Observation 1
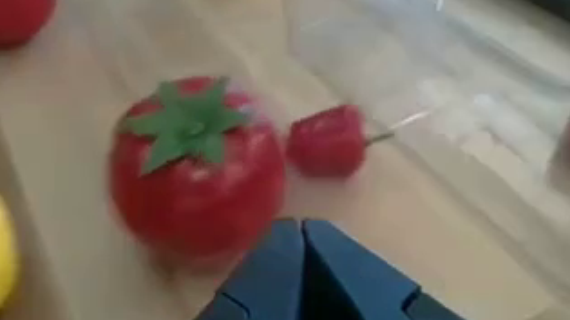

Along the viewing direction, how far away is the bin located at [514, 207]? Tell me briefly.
Maybe 0.260 m.
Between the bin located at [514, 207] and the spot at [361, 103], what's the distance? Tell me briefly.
approx 0.092 m
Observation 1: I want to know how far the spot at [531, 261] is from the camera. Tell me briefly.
Roughly 0.240 m.
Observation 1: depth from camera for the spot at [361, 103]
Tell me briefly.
Approximately 0.310 m.
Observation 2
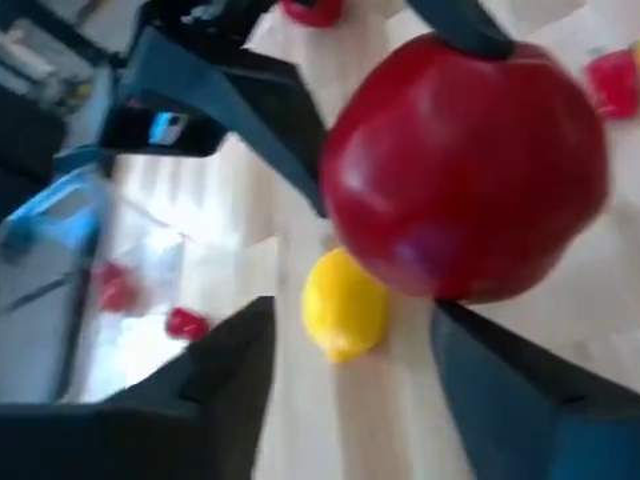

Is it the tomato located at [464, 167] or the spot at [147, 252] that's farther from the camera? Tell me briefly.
It would be the spot at [147, 252].
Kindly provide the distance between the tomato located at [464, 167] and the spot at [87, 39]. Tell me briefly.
Straight line: 3.317 m.
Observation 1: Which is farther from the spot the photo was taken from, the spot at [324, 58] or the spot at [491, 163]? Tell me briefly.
Looks like the spot at [324, 58].
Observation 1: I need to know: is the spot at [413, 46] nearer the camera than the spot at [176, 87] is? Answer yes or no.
no
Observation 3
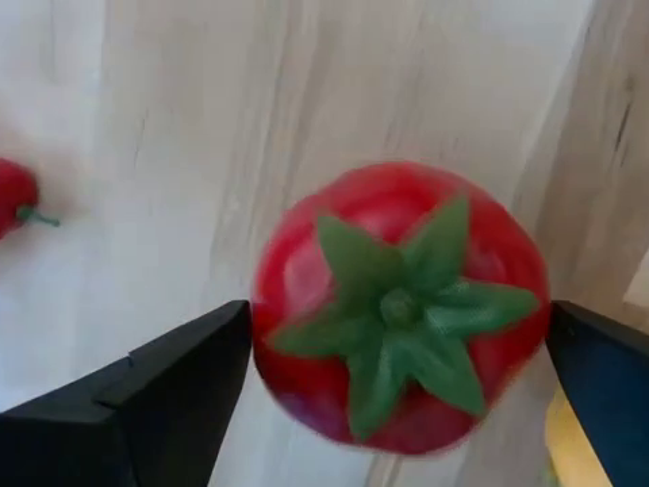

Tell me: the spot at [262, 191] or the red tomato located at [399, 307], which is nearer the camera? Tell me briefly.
I'd say the red tomato located at [399, 307].
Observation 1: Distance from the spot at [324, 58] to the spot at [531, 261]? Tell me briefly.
About 0.159 m, straight-line.
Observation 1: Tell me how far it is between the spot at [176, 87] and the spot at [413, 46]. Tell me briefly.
Straight line: 0.178 m.
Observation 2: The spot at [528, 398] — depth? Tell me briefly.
Somewhere near 0.065 m.
